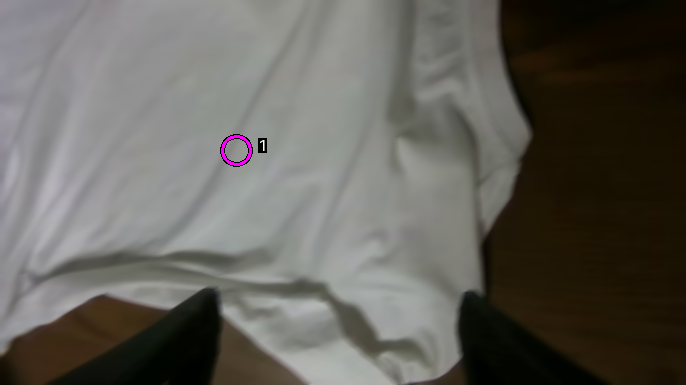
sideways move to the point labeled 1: 78 millimeters left
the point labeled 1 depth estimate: 258 millimeters
